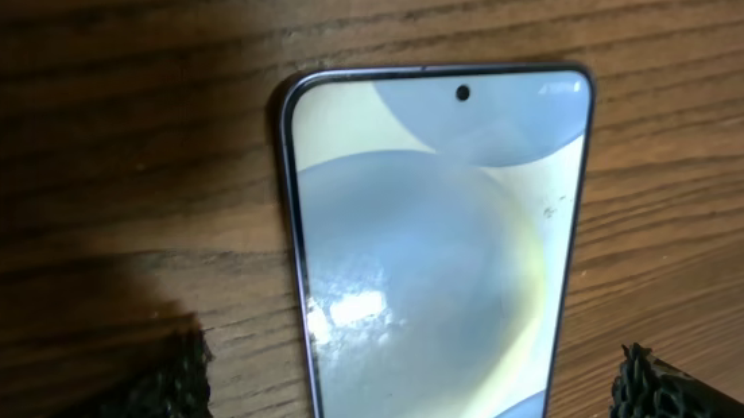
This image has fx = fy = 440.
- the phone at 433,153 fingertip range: 48 mm
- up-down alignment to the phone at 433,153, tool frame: 42 mm up
